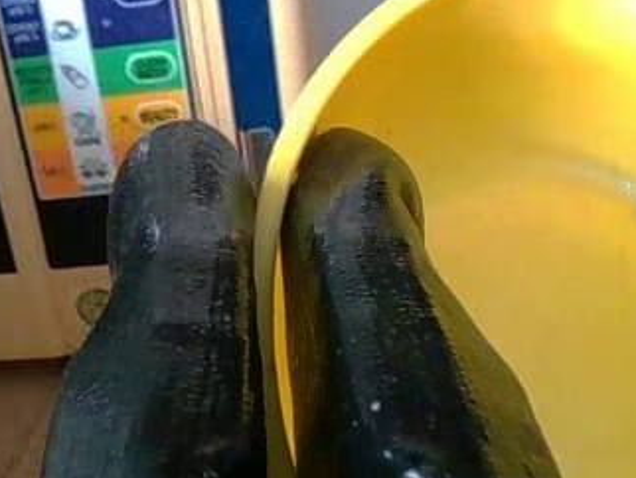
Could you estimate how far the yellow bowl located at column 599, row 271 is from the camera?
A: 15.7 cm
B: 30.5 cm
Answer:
A
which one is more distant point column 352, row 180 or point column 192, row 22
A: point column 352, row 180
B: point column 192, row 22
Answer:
B
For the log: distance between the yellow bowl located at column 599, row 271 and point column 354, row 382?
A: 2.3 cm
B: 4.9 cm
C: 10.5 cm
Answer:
C
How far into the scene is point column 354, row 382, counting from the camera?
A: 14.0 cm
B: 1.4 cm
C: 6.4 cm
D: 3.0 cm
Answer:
C
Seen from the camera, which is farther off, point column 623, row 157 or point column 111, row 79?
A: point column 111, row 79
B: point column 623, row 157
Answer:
A
